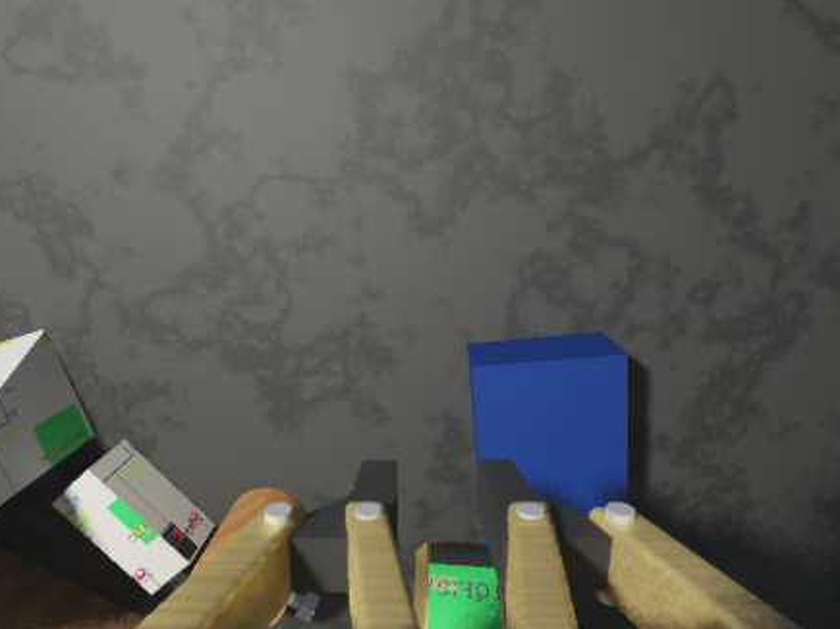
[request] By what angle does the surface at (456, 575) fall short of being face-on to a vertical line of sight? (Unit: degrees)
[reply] 82°
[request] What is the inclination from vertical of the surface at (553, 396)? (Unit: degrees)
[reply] 90°
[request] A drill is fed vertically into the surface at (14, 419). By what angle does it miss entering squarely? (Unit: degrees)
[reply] 90°
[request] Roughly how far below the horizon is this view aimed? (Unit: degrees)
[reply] 78°
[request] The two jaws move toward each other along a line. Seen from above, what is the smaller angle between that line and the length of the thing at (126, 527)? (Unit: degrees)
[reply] 48°
